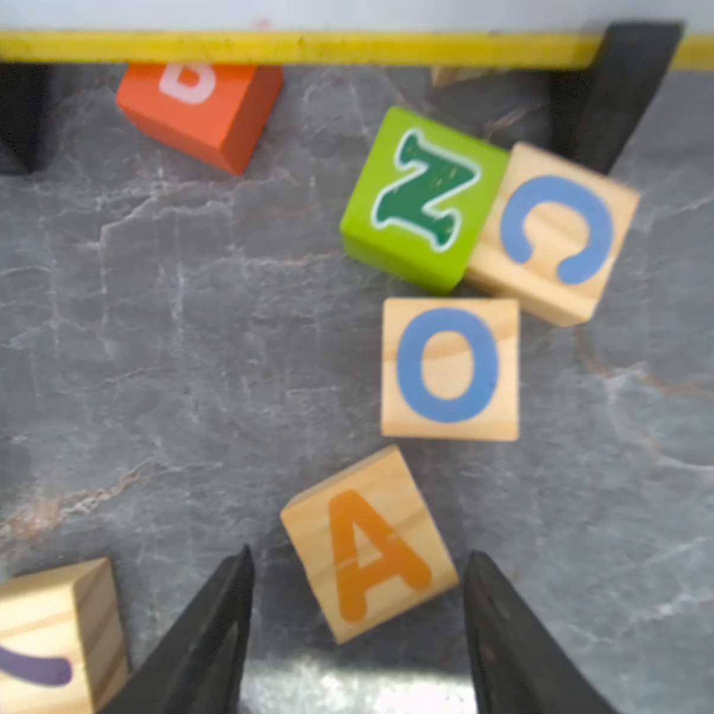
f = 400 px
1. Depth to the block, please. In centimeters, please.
9.0 centimeters.
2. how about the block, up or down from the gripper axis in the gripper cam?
Up.
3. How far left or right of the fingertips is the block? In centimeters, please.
Right 0.5 centimeters.
